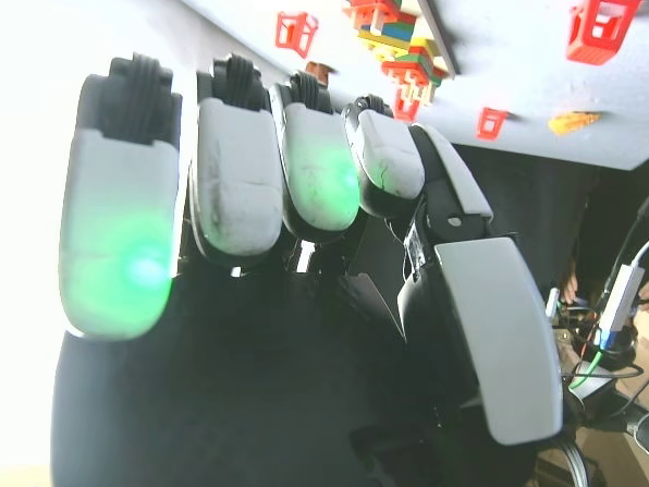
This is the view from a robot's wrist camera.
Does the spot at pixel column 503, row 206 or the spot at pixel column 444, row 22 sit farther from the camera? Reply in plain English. The spot at pixel column 503, row 206 lies farther out.
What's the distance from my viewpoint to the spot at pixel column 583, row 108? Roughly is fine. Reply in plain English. It's 435 millimeters away.
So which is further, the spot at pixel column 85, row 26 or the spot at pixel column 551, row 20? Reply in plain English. the spot at pixel column 85, row 26
